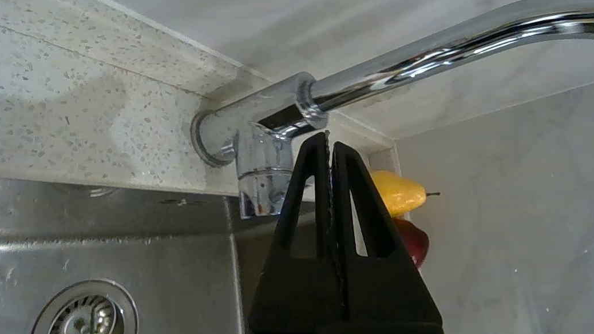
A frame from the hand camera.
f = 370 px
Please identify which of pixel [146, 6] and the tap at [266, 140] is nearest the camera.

pixel [146, 6]

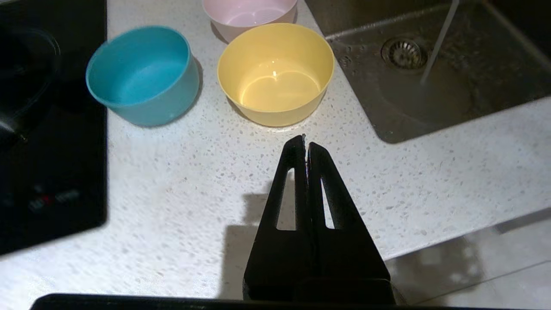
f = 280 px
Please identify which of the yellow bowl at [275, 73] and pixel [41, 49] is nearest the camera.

the yellow bowl at [275, 73]

